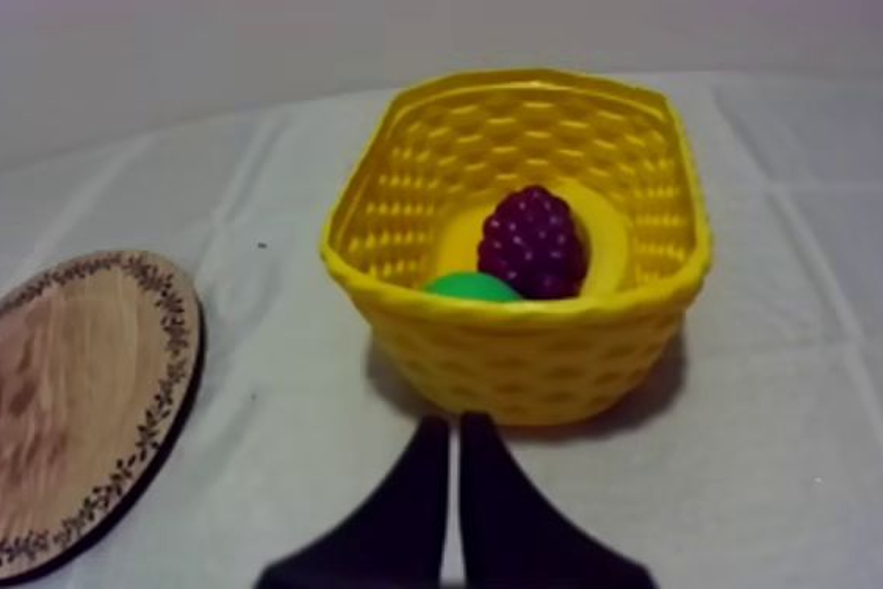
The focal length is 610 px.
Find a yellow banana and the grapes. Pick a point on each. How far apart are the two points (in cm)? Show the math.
Yellow banana: pixel (611, 237), depth ~ 36.6 cm
Grapes: pixel (533, 240), depth ~ 33.9 cm
Offset across the image ~ 5.1 cm
Depth offset = 36.6 - 33.9 = 2.7 cm
Total distance = sqrt(offset across the image**2 + depth offset**2) = sqrt(5.1**2 + 2.7**2) = 5.8 cm
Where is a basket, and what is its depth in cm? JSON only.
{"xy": [517, 359], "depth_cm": 25.3}
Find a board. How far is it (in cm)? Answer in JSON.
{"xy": [43, 409], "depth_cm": 34.3}
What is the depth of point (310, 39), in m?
0.58
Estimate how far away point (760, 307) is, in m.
0.35
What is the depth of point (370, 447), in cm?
31.0
